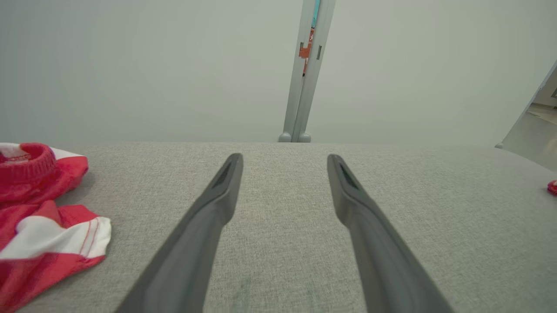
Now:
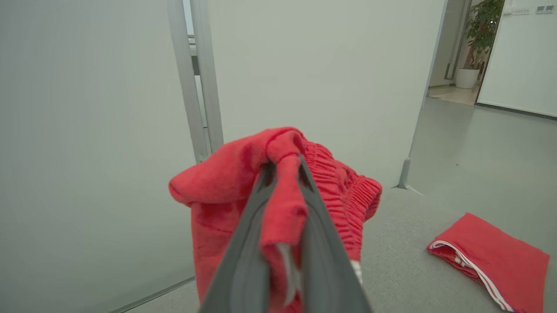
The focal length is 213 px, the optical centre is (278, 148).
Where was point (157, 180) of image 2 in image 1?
[252, 57]
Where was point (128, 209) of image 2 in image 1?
[218, 78]
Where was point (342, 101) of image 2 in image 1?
[459, 38]
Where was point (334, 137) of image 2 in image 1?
[434, 80]
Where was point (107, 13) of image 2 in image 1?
out of view
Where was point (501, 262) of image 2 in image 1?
out of view
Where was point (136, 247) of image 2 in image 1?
[213, 122]
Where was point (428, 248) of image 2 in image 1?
[551, 184]
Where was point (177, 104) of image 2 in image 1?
out of view
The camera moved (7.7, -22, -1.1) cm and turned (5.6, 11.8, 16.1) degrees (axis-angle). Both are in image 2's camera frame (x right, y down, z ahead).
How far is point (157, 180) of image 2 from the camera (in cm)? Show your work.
Same point in image 1: (252, 57)
Lens distortion: small
Without the rotation = (252, 57) rotated by (-5.6, -11.8, -16.1) degrees = (185, 93)
Parallax in y = 93 - 180 = -87 px
Pixels from centre = 93 - 148 = -55 px
Depth = (focal length * move down - pixels from centre * move ahead) / parallax = (213 * (-22) - (-55) * (-1.1)) / (-87) = (-4686 - 60.5) / (-87) = -4746.5 / (-87) = 54.6 cm
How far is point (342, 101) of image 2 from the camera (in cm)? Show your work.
Same point in image 1: (459, 38)
Lens distortion: too large to triangulate
Depth: about 75.7 cm
